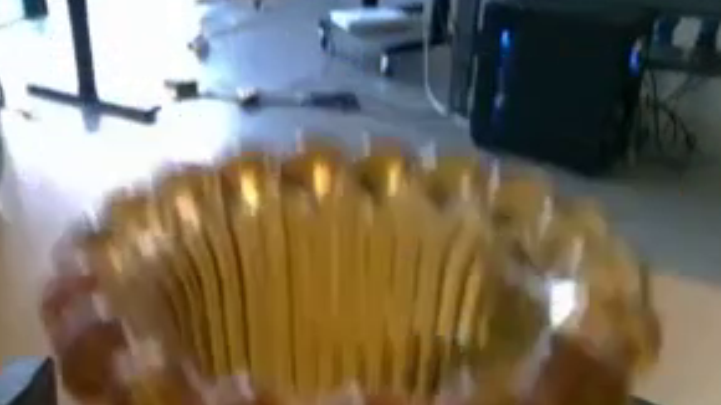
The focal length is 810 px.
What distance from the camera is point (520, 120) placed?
2776mm

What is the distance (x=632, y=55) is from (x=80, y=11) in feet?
6.501

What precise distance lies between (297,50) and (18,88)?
126.8 centimetres

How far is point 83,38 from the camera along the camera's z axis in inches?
124.03

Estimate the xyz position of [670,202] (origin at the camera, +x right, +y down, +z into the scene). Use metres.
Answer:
(0.880, 0.005, 2.543)

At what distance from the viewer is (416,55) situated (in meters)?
3.697

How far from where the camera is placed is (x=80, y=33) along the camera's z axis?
3.131 meters

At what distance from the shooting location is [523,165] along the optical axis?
2.811 metres

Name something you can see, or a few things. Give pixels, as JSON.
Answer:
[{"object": "amber holder", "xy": [346, 383]}]

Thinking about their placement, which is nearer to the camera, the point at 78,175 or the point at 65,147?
the point at 78,175

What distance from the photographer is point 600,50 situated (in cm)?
259.9

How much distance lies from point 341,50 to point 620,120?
1.422m

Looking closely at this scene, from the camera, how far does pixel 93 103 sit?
10.353 ft

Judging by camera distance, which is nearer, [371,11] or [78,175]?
[78,175]

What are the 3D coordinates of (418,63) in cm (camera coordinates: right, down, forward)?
(22.8, -59.5, 359.9)

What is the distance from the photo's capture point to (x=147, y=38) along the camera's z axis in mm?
3881

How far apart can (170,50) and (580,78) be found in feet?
6.287
